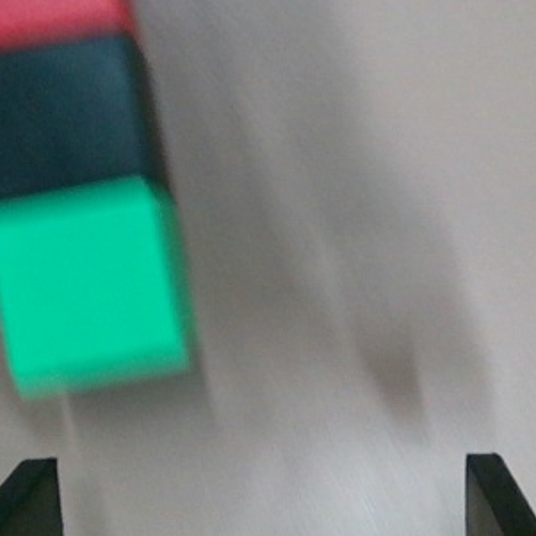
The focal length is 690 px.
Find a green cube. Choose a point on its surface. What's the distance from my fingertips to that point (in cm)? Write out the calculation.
Where the fingertips would meet: pixel (263, 467), depth: about 16.4 cm
Green cube: pixel (84, 259), depth: about 13.1 cm
Forward = object depth - fingertip depth = 13.1 - 16.4 = -3.3 cm
Right of the fingertips: about -3.2 cm
Down from the fingertips: about -5.2 cm
Straight-line distance = sqrt(forward^2 + right^2 + down^2) = sqrt((-3.3)^2 + (-3.2)^2 + (-5.2)^2) = 6.9 cm
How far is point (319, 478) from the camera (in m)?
0.179
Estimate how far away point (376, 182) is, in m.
0.182
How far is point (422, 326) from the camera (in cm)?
18.2
